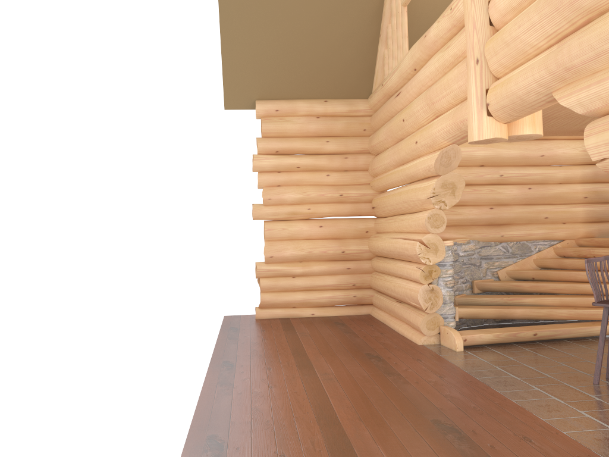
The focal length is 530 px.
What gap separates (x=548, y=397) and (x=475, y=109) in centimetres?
298

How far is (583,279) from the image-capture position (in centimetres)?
846

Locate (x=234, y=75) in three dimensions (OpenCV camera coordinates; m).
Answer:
(-1.36, -2.96, 10.20)

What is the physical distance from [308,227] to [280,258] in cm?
84

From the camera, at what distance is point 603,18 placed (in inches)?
144

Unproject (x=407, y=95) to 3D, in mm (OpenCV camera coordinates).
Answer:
(1615, -2092, 8301)

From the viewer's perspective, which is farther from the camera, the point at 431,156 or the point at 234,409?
the point at 431,156

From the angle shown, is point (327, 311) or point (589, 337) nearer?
point (589, 337)

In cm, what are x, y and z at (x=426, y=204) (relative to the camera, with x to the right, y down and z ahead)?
(179, -34, 773)

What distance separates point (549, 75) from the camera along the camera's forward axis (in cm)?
429

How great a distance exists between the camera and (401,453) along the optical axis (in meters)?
3.98

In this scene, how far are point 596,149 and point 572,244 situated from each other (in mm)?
6368

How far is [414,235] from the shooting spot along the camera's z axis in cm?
814

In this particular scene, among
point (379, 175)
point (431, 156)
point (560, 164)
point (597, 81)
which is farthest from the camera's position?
point (379, 175)

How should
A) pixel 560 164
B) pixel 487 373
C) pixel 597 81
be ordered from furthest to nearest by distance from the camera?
pixel 560 164, pixel 487 373, pixel 597 81

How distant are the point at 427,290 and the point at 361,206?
347 centimetres

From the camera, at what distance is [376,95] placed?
1002cm

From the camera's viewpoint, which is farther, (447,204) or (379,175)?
(379,175)

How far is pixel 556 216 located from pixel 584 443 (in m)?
5.88

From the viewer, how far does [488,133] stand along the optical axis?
214 inches

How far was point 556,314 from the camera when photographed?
7927 millimetres

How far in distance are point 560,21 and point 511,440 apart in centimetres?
333

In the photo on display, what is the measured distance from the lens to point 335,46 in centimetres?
1004
